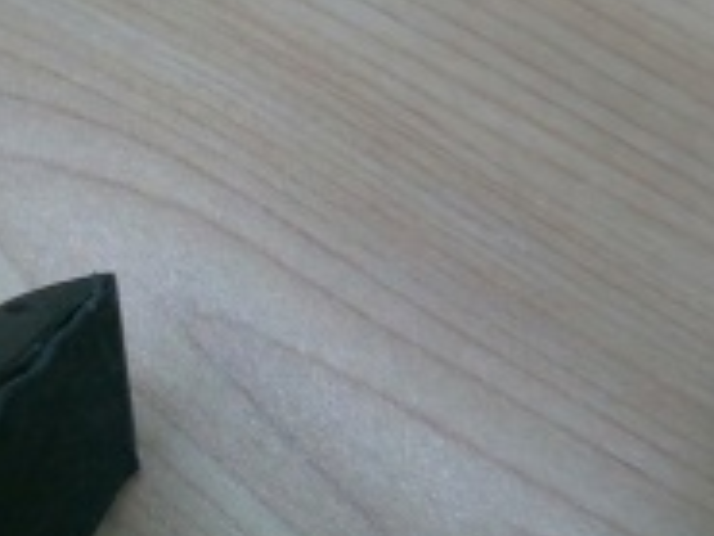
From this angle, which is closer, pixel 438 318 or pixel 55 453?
pixel 55 453

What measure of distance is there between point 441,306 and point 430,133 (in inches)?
1.08

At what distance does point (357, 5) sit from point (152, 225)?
0.05m

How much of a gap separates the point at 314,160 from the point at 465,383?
3.8 cm

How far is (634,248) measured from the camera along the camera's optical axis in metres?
0.11

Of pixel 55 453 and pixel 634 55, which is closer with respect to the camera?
pixel 55 453

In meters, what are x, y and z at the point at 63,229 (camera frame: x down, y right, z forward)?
(-0.005, -0.038, 0.114)

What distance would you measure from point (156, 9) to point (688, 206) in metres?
0.09

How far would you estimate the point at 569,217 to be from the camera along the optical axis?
0.378 ft

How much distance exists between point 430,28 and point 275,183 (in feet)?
0.12

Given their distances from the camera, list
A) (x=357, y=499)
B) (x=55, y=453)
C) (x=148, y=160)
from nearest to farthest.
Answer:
1. (x=55, y=453)
2. (x=357, y=499)
3. (x=148, y=160)

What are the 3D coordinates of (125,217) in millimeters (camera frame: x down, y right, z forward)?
(-7, -30, 115)

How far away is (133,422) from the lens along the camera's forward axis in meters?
0.10

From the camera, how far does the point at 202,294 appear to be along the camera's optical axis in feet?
0.36

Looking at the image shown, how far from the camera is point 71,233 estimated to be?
0.373 ft

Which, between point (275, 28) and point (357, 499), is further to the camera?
point (275, 28)

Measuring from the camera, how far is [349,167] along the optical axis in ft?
0.39

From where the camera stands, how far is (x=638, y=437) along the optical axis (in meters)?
0.10

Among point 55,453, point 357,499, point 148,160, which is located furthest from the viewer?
point 148,160

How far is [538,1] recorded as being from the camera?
133 mm

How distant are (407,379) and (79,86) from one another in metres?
0.06

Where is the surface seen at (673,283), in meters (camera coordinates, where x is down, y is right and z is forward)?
(0.002, 0.043, 0.110)

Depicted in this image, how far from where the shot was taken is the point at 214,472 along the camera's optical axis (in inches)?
3.93
